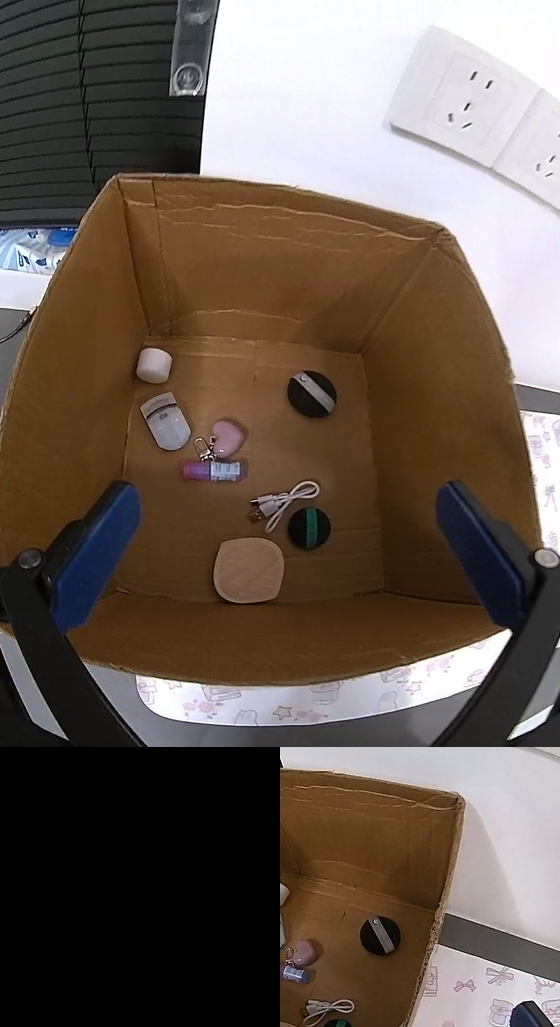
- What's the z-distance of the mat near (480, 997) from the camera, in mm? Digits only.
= 383
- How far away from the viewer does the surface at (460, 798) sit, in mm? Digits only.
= 262
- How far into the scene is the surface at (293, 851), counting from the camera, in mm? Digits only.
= 421
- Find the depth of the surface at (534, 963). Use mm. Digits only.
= 412
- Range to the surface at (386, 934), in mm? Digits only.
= 393
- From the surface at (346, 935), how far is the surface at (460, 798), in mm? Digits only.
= 248
